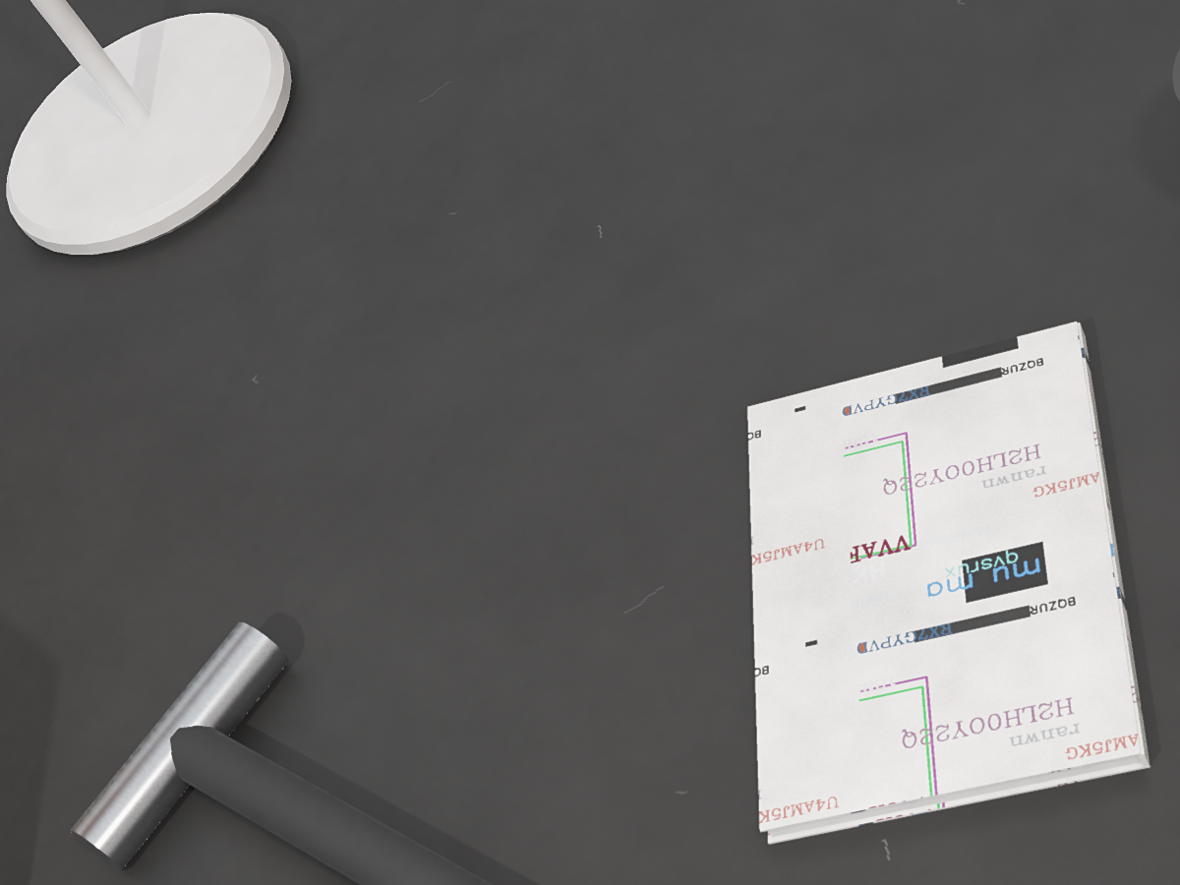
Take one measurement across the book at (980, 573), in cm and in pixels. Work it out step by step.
True span ~ 14.1 cm
Edges: (753, 608), (1117, 553)
Apparent span = sqrt((1117 - 753)**2 + (608 - 553)**2) = 368 px
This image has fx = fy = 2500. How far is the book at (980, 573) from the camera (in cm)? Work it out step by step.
Depth = focal length * true span / apparent span = 2500 * 14.1 / 368 = 95.8 cm
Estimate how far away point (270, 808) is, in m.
0.982
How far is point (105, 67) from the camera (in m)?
1.297
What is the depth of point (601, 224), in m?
1.157
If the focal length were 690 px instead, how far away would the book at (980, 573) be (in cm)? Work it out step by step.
Depth = focal length * true span / apparent span = 690 * 14.1 / 368 = 26.4 cm
